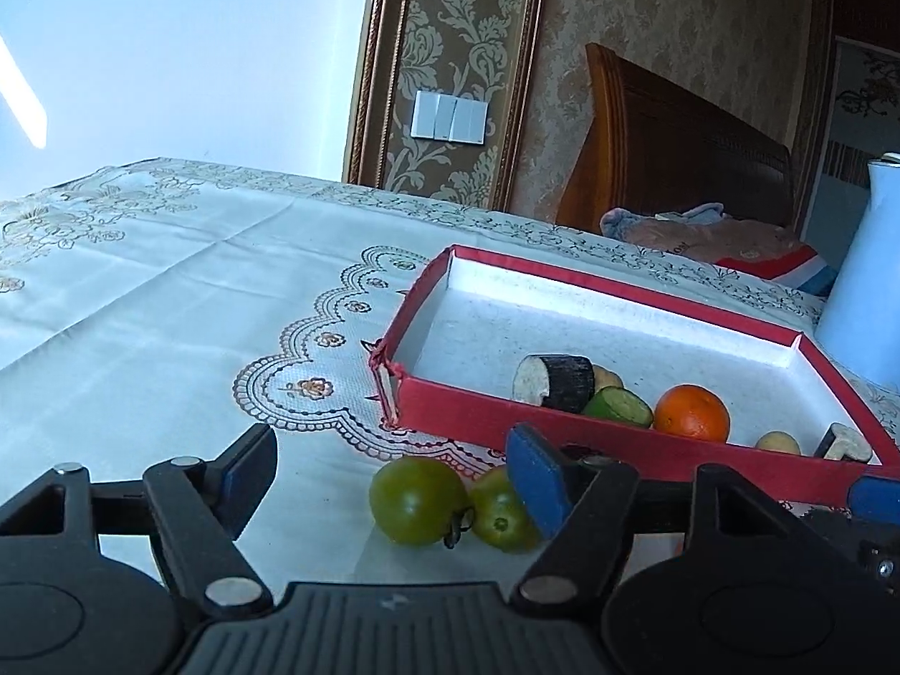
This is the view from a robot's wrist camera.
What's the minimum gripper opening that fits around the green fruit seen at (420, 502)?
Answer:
3.5 cm
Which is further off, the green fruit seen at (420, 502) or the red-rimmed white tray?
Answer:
the red-rimmed white tray
